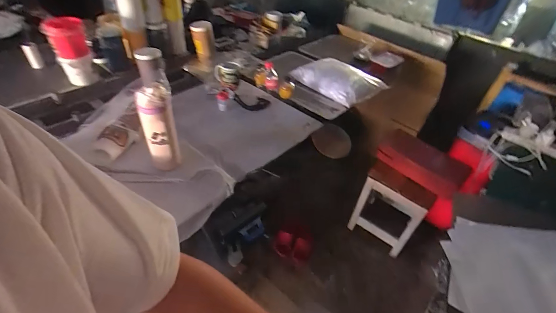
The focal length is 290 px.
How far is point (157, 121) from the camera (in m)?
0.76
